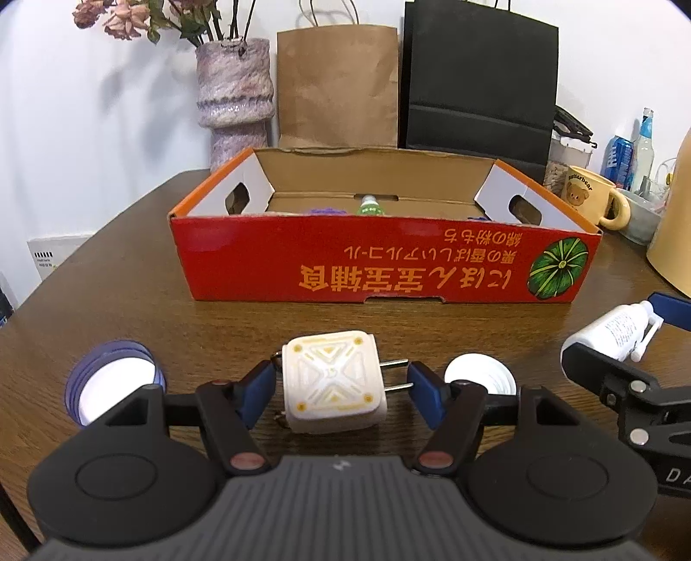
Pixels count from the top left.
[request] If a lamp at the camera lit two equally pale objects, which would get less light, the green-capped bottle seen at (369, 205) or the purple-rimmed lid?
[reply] the green-capped bottle
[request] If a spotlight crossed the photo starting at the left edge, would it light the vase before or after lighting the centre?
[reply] before
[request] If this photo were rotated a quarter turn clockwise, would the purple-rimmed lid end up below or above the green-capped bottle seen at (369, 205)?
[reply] above
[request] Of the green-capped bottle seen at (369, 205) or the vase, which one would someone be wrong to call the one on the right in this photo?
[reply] the vase
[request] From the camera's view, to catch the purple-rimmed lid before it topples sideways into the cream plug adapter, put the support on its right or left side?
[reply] right
